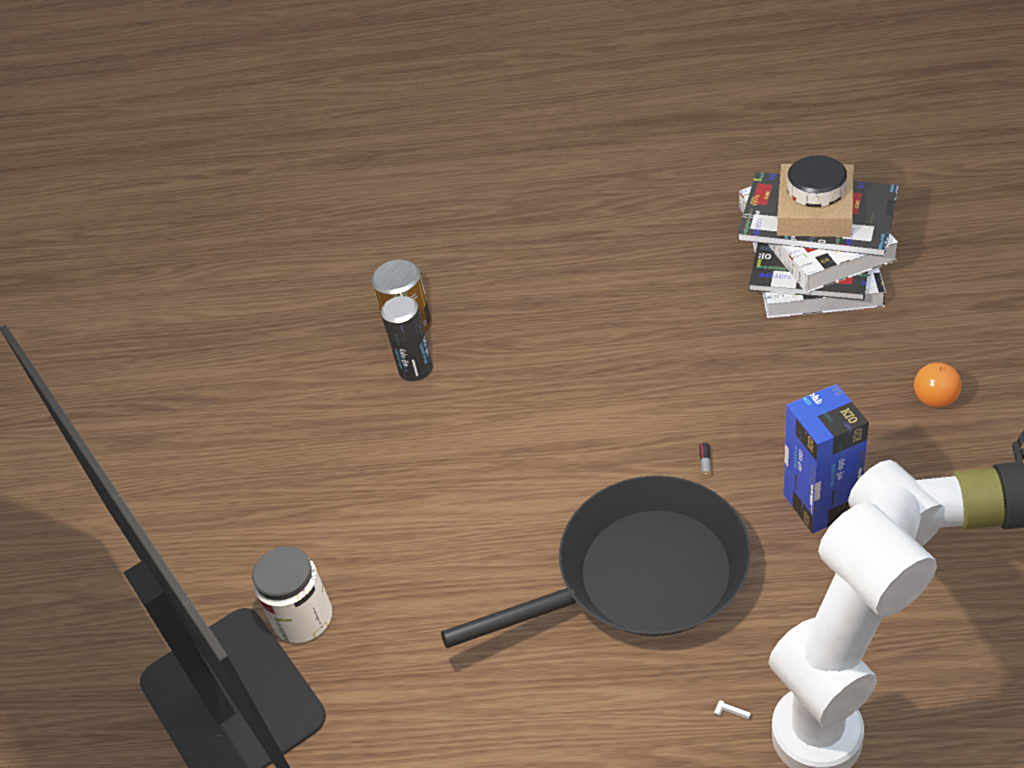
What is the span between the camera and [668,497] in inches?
68.03

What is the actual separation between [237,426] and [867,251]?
3.143 ft

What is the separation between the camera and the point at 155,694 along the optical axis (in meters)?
1.64

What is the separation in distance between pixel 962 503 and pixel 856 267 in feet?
1.65

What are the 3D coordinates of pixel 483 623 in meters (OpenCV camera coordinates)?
(-0.034, 0.289, 1.583)

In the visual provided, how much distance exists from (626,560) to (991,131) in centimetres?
103.1

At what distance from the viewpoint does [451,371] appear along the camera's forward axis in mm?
1964

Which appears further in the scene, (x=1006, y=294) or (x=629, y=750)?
(x=1006, y=294)

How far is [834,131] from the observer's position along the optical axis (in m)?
2.22

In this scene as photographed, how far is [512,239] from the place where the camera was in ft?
7.04

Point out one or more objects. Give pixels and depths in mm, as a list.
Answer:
- hex key (731, 710): 1528 mm
- monitor (239, 633): 1687 mm

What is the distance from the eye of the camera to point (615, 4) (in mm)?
2575

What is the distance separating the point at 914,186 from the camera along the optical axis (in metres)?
2.10

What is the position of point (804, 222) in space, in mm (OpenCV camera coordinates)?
(425, -235, 1906)

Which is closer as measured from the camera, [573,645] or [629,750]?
[629,750]

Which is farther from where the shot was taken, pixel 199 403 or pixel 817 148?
pixel 817 148

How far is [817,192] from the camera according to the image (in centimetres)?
188.4

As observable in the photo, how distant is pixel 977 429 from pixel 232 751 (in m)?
1.05
